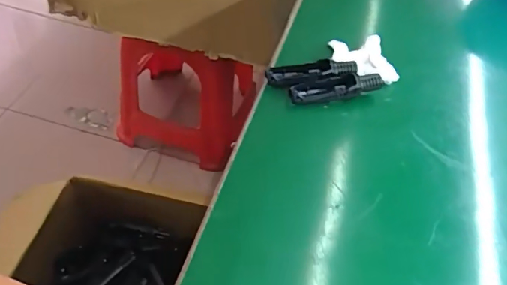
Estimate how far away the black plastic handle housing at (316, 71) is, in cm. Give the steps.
Edges: (267, 79), (356, 64)
Real span ≈ 12.2 cm
Span in pixels = √((356 − 267)² + (79 − 64)²) = 90 px
Focal length ≈ 440 px
Depth = focal length × real span / span in pixels = 440 × 12.2 / 90 = 59.6 cm
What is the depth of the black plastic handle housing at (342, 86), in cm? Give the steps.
Edges: (290, 99), (381, 78)
Real span ≈ 12.2 cm
Span in pixels = √((381 − 290)² + (99 − 78)²) = 93 px
Depth = focal length × real span / span in pixels = 440 × 12.2 / 93 = 57.7 cm
